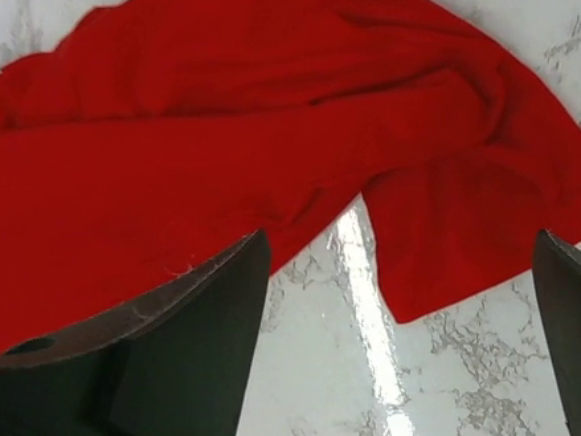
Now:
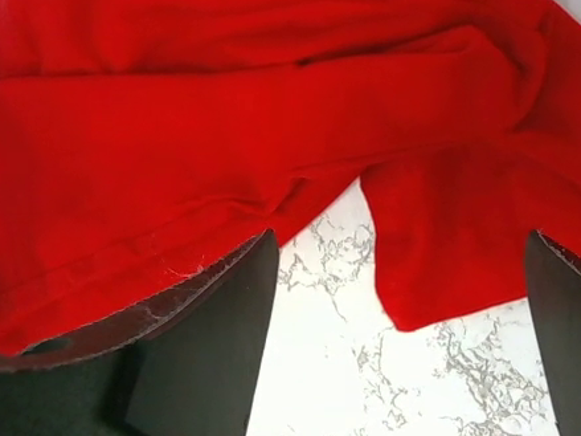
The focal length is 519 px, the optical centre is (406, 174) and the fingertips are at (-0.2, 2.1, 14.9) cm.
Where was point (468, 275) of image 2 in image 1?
[458, 262]
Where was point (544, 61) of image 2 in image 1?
[504, 92]
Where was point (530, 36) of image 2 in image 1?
[492, 74]
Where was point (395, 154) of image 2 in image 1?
[394, 168]
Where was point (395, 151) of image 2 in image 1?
[394, 165]
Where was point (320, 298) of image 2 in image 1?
[332, 293]
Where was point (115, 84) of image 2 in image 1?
[151, 125]
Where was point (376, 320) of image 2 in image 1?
[381, 310]
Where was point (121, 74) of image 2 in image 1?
[157, 117]
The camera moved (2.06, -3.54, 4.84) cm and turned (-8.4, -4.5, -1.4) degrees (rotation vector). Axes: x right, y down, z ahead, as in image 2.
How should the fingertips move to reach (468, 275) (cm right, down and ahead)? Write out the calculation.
Same point in image 1: (458, 262)
Lens distortion: small
With the camera's turn undone = (458, 262) rotated by (8.4, 4.5, 1.4) degrees = (497, 187)
Shift in y = 187 − 275 = -88 px
Pixels from centre = 187 − 174 = 13 px
Depth = (focal length × move down − pixels from centre × move ahead) / shift = (519 × (-3.54) − 13 × 4.84) / (-88) = (-1837.26 − 62.92) / (-88) = -1900.18 / (-88) = 21.6 cm
Right of the camera = (x − centre x) × depth / focal length = (468 − 406) × 21.6 / 519 = 2.6 cm
Down from the camera = (y − centre y) × depth / focal length = (275 − 174) × 21.6 / 519 = 4.2 cm
Offset = (right, down, depth) − fingertips = (2.6, 4.2, 21.6) − (-0.2, 2.1, 14.9) = (2.8, 2.1, 6.7) cm
Would closing now pinch that exact spot? no
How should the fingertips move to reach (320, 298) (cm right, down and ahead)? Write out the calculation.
Same point in image 1: (332, 293)
Lens distortion: small
With the camera's turn undone = (332, 293) rotated by (8.4, 4.5, 1.4) degrees = (373, 213)
Shift in y = 213 − 298 = -85 px
Pixels from centre = 213 − 174 = 39 px
Depth = (focal length × move down − pixels from centre × move ahead) / shift = (519 × (-3.54) − 39 × 4.84) / (-85) = (-1837.26 − 188.76) / (-85) = -2026.02 / (-85) = 23.8 cm
Right of the camera = (x − centre x) × depth / focal length = (320 − 406) × 23.8 / 519 = -3.9 cm
Down from the camera = (y − centre y) × depth / focal length = (298 − 174) × 23.8 / 519 = 5.7 cm
Offset = (right, down, depth) − fingertips = (-3.9, 5.7, 23.8) − (-0.2, 2.1, 14.9) = (-3.7, 3.6, 8.9) cm
Would closing now pinch that exact spot? no
